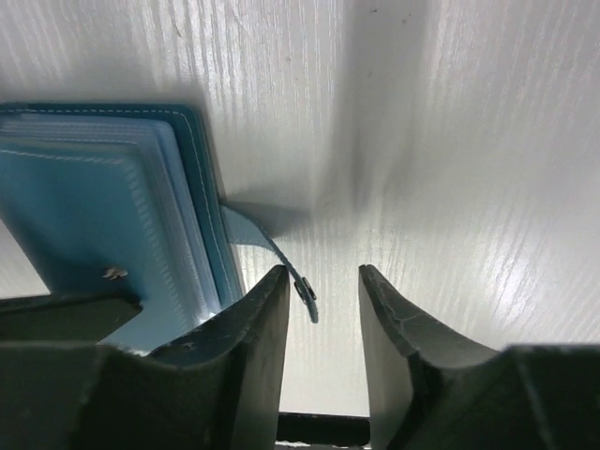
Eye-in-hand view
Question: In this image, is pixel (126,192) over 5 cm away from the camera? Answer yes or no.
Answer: yes

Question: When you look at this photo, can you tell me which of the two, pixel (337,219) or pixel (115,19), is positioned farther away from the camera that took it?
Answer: pixel (337,219)

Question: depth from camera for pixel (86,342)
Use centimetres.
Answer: about 15.4 cm

